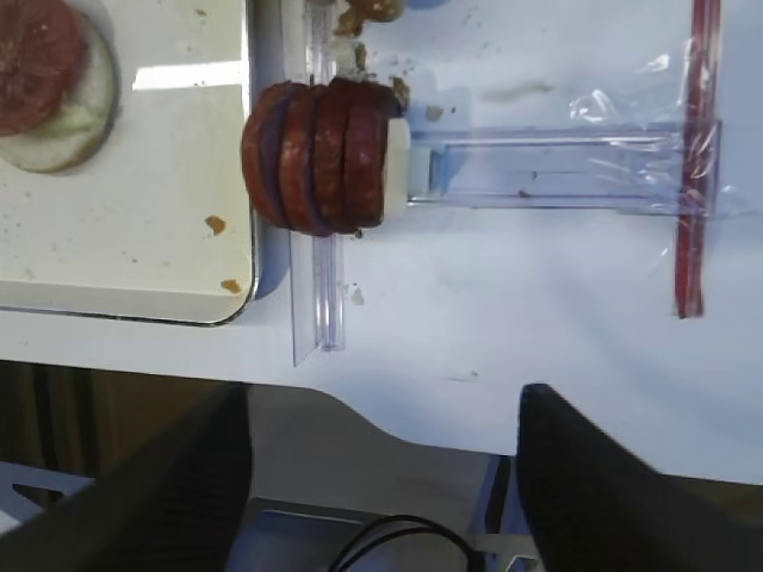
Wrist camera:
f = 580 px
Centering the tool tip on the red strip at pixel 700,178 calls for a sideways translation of 5.3 in to the right.
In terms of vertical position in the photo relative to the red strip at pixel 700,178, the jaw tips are further down.
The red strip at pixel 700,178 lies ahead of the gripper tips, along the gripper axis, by 5.6 in.
